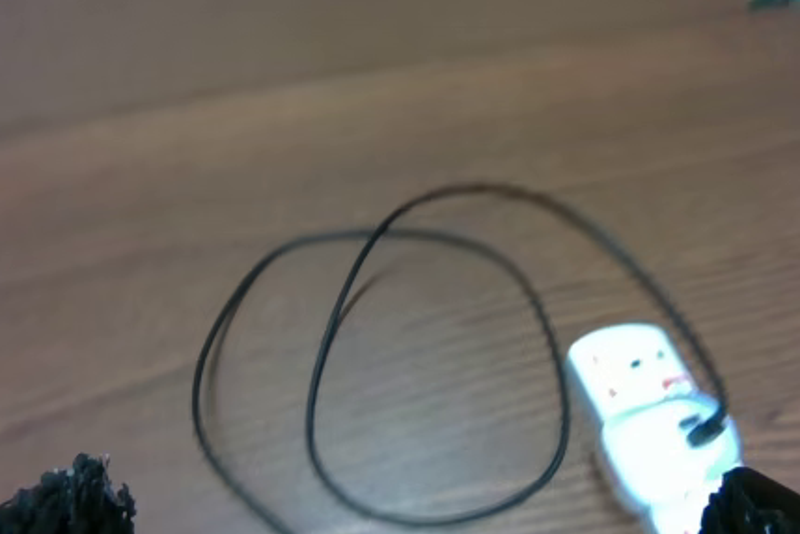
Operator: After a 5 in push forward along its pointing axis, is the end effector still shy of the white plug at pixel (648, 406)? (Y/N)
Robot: Y.
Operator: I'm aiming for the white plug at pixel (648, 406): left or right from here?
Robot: right
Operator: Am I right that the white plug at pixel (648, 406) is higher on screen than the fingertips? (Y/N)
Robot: Y.
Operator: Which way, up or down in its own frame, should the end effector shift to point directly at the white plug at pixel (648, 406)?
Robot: Down.
